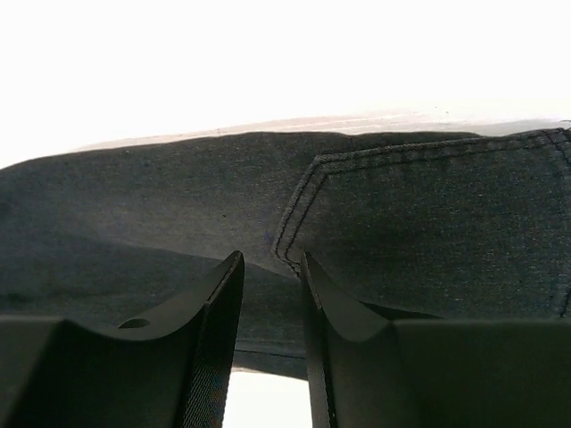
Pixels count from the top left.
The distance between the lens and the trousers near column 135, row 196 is 20 centimeters.
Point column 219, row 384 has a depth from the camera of 10 centimeters.
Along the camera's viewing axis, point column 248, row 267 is 22 centimeters out.
